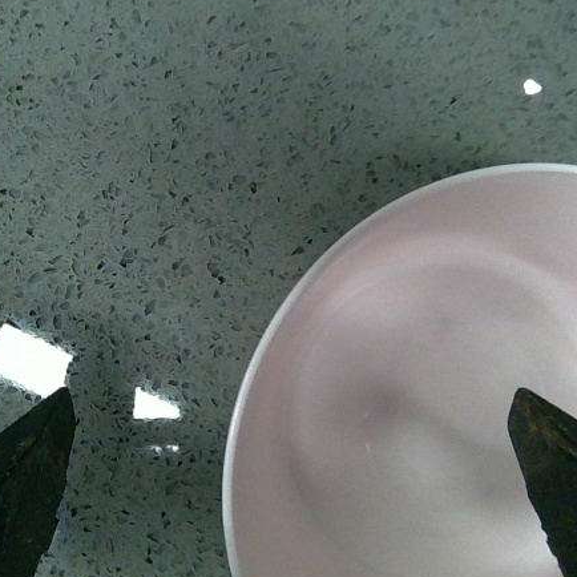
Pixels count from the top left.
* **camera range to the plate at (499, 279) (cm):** 13.5
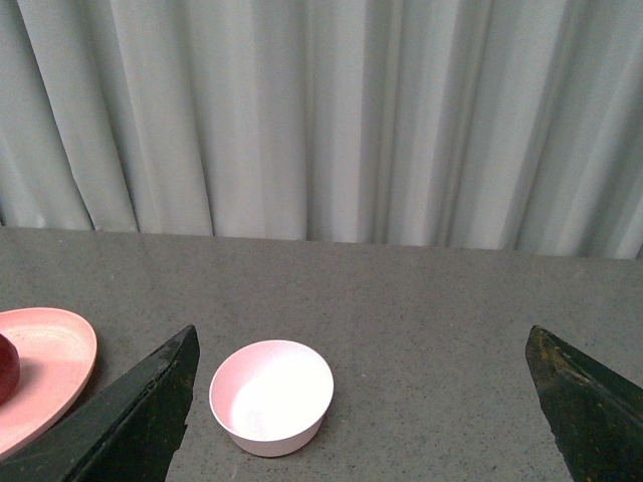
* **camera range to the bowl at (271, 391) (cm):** 44.5
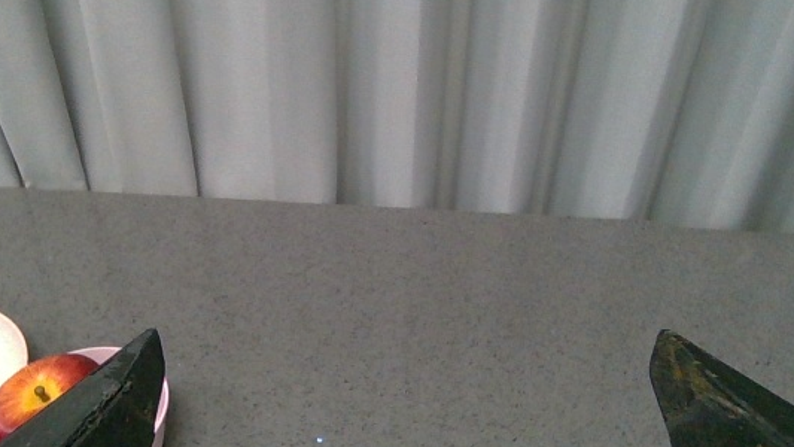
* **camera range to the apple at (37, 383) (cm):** 33.3
